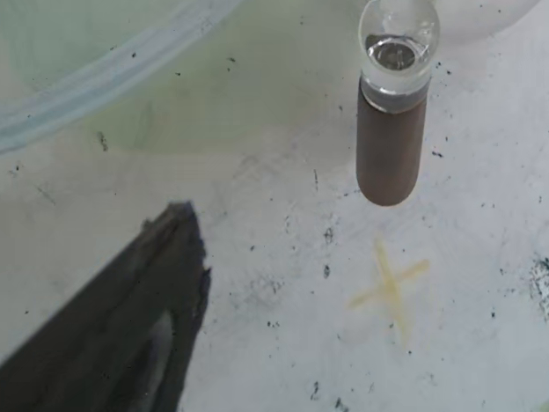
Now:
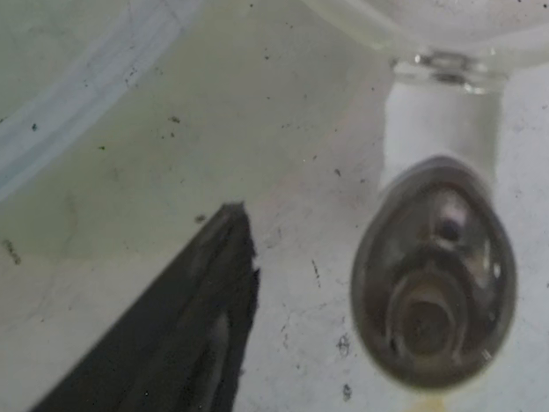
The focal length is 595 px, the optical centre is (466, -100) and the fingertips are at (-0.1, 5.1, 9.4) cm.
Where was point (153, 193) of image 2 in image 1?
[209, 108]
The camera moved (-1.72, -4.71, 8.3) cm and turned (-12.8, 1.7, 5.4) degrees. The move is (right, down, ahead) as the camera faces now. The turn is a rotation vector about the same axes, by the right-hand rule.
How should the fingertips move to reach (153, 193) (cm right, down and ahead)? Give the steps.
In image 1: (209, 108)
Lens distortion: small
With the camera's turn undone = (209, 108) rotated by (12.8, -1.7, -5.4) degrees = (216, -8)
Shift in y = -8 - 193 = -201 px
Pixels from centre = -8 - (-100) = 92 px
Depth = (focal length * move down - pixels from centre * move ahead) / shift = (595 * (-4.71) - 92 * 8.3) / (-201) = (-2802.45 - 763.6) / (-201) = -3566.05 / (-201) = 17.7 cm
Right of the camera ≈ -9.3 cm
Down from the camera ≈ 8.2 cm
From the fingertips = (right, down, depth) - fingertips = (-9.3, 8.2, 17.7) - (-0.1, 5.1, 9.4) = (-9.2, 3.1, 8.3) cm
Between the fingers? no
